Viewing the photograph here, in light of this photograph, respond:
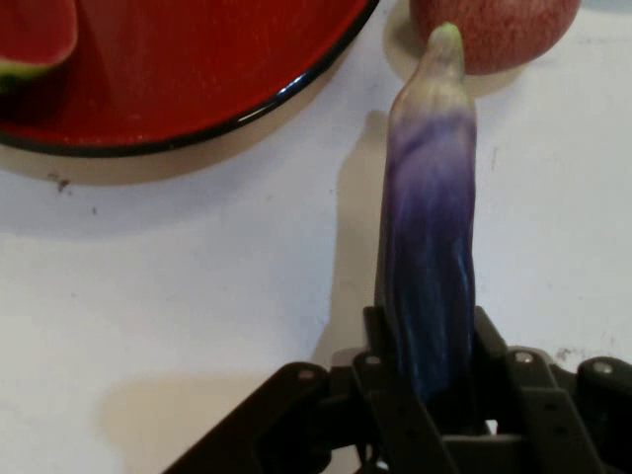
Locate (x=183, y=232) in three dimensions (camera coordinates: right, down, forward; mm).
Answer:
(-56, -2, 253)

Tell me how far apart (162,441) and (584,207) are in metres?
0.20

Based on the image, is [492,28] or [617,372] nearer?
[617,372]

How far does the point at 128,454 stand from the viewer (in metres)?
0.24

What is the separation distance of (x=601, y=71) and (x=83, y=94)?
0.731ft

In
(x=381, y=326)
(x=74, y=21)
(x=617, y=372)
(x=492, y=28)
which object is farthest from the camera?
(x=74, y=21)

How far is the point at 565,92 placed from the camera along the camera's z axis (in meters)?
0.27

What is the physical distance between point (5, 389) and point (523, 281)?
21.5 centimetres

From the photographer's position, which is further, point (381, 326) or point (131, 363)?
point (131, 363)

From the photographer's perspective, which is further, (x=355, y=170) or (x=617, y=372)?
(x=355, y=170)

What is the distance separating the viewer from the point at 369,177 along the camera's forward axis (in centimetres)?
25.8

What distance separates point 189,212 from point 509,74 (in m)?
0.15

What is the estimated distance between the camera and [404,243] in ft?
0.52

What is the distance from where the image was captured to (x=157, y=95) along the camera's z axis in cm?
24.6

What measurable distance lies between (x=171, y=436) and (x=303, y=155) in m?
0.13

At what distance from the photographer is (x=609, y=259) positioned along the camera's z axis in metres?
0.25

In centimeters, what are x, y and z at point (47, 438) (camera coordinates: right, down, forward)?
(-10.6, 8.0, 23.8)

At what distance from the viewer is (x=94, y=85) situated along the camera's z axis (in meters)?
0.25

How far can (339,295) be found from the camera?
24.8 centimetres

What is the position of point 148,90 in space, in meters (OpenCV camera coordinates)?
(-0.069, -0.060, 0.247)

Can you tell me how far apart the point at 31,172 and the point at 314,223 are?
12.3 cm

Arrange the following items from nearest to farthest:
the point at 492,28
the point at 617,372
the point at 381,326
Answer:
the point at 617,372
the point at 381,326
the point at 492,28

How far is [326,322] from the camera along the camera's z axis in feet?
0.81
